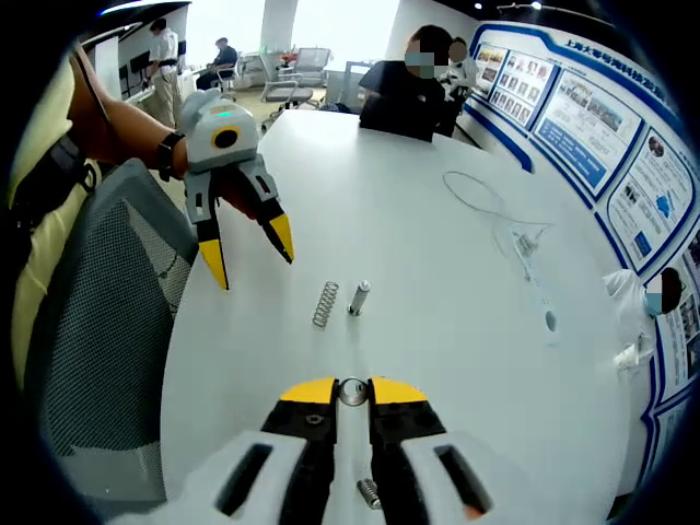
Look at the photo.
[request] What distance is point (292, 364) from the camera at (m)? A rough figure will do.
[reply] 0.22 metres
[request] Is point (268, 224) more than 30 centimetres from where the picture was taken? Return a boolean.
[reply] False
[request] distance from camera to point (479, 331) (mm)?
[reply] 276 millimetres
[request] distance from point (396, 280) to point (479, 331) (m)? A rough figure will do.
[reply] 0.14 metres
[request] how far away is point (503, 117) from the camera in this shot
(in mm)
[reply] 2127 millimetres
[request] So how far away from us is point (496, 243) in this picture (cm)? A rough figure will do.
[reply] 39 centimetres
